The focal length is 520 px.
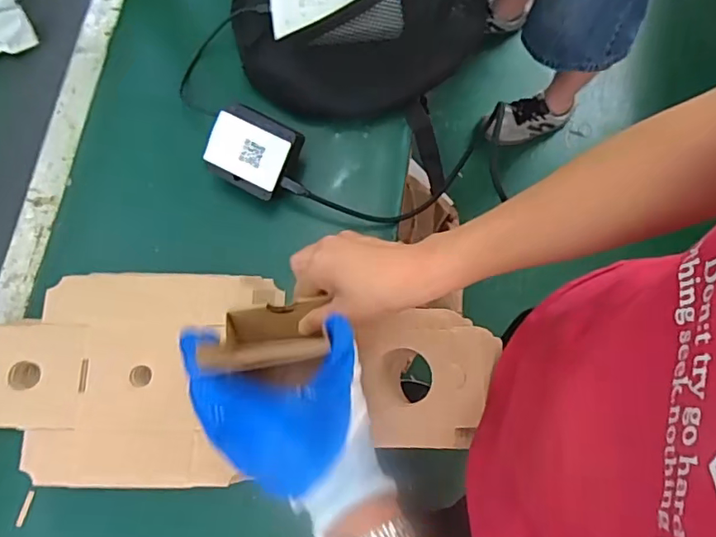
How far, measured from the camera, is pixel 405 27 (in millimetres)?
579

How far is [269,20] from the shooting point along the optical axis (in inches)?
22.89

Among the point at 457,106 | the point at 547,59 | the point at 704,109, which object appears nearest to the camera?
the point at 704,109

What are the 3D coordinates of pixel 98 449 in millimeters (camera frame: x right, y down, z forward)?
(-233, 163, 464)

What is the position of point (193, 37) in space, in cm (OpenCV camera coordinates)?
(-21.7, -30.4, 68.9)

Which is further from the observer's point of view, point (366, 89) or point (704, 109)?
point (366, 89)

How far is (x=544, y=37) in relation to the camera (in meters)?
1.06

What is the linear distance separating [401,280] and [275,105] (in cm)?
28.7

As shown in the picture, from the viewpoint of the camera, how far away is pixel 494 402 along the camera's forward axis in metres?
0.46

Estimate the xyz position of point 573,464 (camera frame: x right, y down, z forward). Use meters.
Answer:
(0.122, 0.111, 0.298)

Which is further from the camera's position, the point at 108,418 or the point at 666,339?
the point at 108,418

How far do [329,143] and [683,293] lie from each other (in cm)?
39.7

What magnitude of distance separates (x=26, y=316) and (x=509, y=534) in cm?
48.5

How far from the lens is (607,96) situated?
146.5cm

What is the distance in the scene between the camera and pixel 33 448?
1.526ft

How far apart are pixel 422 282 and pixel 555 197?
0.356 feet

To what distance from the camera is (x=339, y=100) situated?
560 millimetres

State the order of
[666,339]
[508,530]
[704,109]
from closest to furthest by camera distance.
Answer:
[666,339]
[704,109]
[508,530]

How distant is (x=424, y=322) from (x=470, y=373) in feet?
0.21

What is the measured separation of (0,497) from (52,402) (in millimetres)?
101

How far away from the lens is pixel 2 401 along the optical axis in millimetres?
474

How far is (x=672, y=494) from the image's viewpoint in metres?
0.22

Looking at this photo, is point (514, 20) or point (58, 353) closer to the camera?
point (58, 353)
